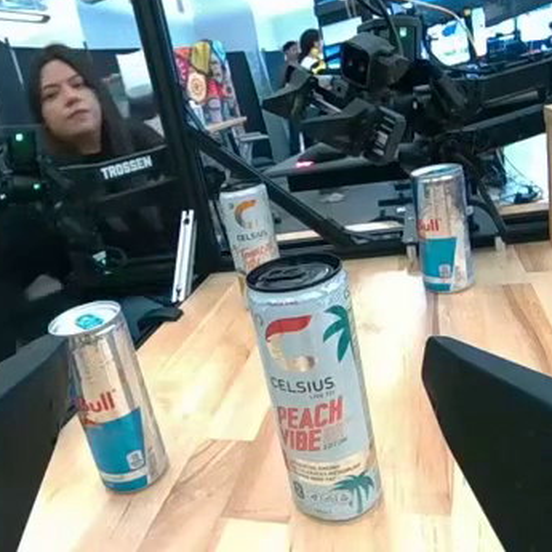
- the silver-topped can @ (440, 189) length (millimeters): 138
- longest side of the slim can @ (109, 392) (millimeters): 143
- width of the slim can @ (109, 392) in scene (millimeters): 49
